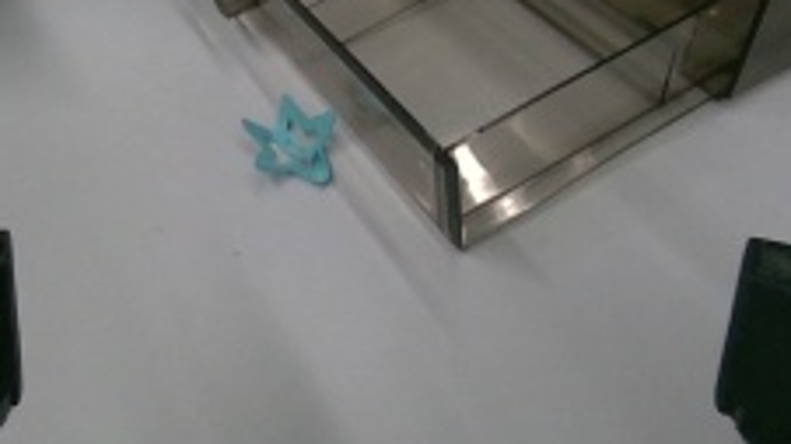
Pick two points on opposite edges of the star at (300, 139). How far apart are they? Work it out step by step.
Physical span ~ 2.2 cm
Opposite edges: (249, 136), (329, 142)
Span in the image = sqrt((329 - 249)**2 + (142 - 136)**2) = 80 px
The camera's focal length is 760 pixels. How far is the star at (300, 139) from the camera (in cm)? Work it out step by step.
Depth = focal length * physical span / span in the image = 760 * 2.2 / 80 = 20.9 cm
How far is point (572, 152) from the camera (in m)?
0.184
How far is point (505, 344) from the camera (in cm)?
16.0
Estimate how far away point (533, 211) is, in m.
0.179
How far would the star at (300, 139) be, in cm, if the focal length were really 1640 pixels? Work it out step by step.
Depth = focal length * physical span / span in the image = 1640 * 2.2 / 80 = 45.1 cm
